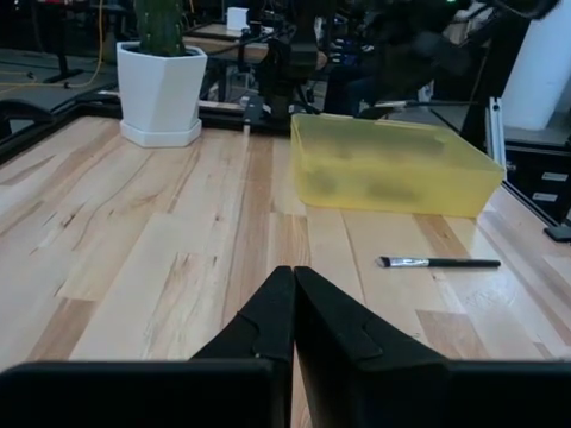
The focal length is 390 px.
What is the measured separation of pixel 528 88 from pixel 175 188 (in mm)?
4026

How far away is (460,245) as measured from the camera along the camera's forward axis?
449 millimetres

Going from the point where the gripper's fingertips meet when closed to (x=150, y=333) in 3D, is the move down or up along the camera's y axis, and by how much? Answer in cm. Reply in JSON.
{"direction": "down", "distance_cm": 6.9}

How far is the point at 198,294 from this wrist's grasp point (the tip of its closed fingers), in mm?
233

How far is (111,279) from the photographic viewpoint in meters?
0.326

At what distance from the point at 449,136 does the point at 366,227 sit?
272 mm

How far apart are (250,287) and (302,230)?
118mm

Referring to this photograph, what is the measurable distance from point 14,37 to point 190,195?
17.539 ft

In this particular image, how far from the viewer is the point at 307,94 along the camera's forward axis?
725 millimetres

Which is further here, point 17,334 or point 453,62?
point 453,62

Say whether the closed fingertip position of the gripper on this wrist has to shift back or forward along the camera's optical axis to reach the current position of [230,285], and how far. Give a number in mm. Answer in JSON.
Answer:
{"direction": "forward", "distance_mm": 229}

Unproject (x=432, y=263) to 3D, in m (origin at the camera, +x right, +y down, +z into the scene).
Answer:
(0.151, 0.051, 0.407)

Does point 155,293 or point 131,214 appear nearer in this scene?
point 155,293

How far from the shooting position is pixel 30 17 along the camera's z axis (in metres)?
4.219

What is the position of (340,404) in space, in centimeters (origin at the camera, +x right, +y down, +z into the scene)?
(0.9, 3.2, 6.5)

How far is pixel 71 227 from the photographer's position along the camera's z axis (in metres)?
0.384

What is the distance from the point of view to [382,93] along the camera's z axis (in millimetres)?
480

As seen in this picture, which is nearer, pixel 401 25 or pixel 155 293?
pixel 155 293

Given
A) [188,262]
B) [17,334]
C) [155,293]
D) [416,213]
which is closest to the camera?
[17,334]

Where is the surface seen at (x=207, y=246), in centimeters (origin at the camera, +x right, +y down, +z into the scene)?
(-7.9, 3.3, 38.7)

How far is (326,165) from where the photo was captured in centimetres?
46.1

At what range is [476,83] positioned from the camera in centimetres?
68.4

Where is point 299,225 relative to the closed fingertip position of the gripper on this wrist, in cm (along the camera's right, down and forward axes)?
(1.2, -0.7, 33.5)

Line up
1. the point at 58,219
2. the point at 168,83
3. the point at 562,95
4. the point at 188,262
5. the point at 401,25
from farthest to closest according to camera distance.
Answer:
the point at 562,95 → the point at 168,83 → the point at 401,25 → the point at 58,219 → the point at 188,262

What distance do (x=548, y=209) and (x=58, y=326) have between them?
850 millimetres

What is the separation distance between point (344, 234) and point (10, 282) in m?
0.326

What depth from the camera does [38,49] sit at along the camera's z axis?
433.7 centimetres
